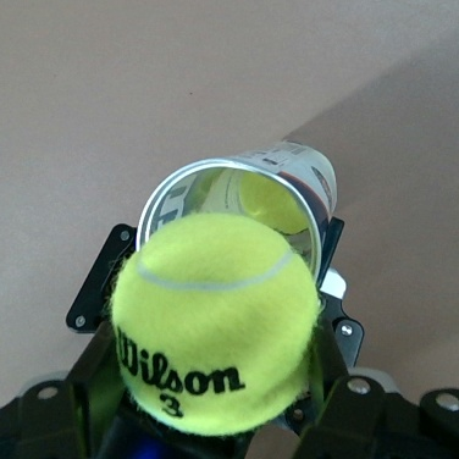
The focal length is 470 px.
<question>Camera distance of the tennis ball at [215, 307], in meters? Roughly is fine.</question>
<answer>~0.12 m.</answer>
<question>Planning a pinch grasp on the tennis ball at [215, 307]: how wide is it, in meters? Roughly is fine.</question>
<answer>~0.06 m.</answer>
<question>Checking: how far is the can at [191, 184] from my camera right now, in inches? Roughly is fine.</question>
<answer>~8 in.</answer>
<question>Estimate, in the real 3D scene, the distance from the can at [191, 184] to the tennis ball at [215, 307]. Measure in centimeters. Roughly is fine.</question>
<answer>~9 cm.</answer>
